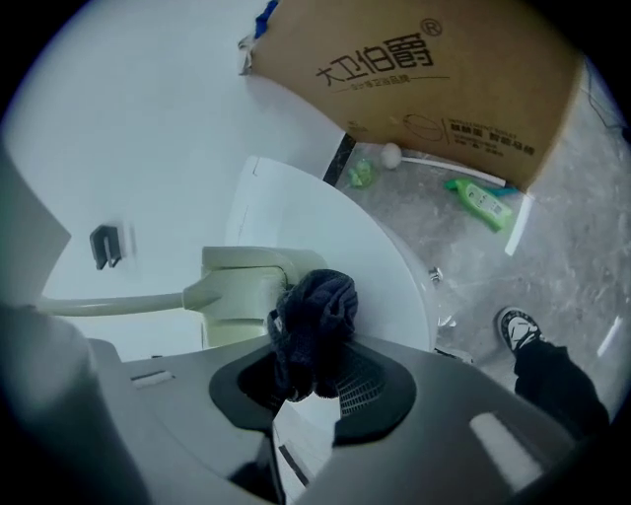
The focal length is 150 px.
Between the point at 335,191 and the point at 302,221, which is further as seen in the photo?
the point at 302,221

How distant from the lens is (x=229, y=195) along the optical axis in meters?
0.565

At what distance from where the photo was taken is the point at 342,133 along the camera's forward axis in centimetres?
63.7

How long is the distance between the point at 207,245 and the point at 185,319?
1.984 ft

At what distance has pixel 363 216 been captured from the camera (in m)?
0.120

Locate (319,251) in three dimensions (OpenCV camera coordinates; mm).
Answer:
(3, -6, 159)

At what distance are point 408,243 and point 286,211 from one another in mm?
485

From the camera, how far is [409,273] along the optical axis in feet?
0.305

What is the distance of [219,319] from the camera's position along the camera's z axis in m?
0.129

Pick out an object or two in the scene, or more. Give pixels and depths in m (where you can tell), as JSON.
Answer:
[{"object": "black shoe", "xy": [515, 328]}, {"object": "dark blue cloth", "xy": [315, 311], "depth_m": 0.092}, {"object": "toilet brush", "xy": [247, 285], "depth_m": 0.128}]

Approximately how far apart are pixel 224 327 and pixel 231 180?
0.622m

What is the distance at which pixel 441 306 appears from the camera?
394 mm

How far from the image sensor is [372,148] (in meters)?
0.623

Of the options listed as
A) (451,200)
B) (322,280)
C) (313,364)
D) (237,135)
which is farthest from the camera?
(237,135)

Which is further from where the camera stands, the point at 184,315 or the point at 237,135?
the point at 184,315

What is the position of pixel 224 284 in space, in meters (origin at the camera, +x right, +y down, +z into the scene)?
(-0.086, 0.026, 0.124)

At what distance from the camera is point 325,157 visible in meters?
0.681

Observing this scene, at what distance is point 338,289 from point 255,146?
0.673m
